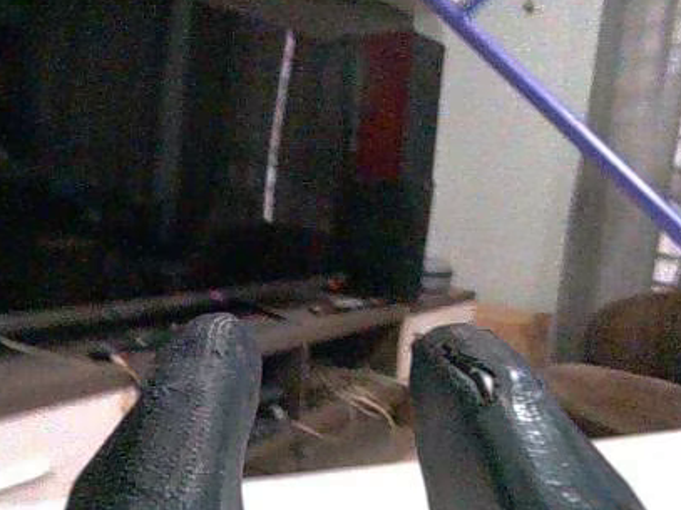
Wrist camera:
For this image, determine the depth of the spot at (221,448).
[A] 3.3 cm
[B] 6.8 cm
B

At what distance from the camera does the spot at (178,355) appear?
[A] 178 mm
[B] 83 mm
B

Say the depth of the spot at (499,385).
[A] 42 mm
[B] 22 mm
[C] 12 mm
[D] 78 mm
D

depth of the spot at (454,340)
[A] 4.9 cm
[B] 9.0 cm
B

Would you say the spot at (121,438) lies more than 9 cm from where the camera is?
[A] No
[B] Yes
A

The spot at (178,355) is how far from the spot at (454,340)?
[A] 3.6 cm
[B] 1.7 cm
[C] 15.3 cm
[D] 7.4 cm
A

